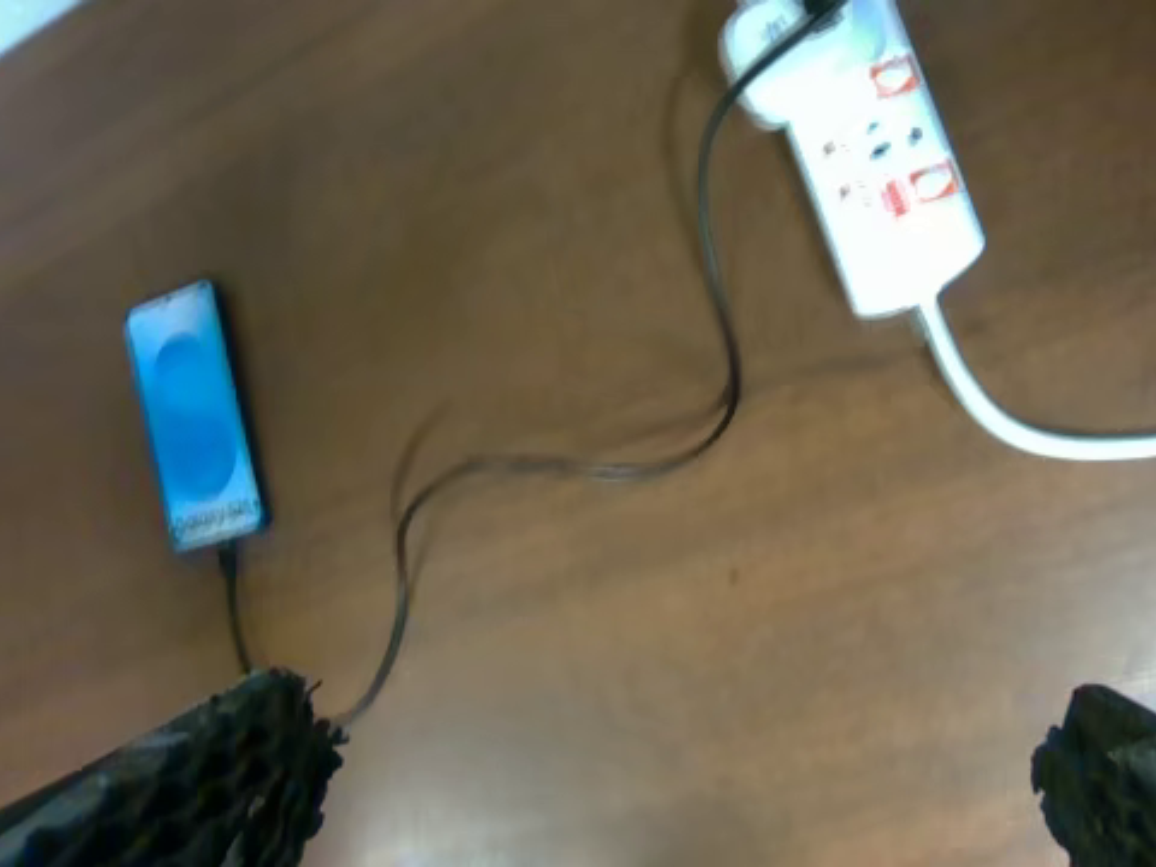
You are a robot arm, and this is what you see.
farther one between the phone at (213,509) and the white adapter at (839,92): the phone
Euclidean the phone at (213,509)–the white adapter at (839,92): 44.5cm
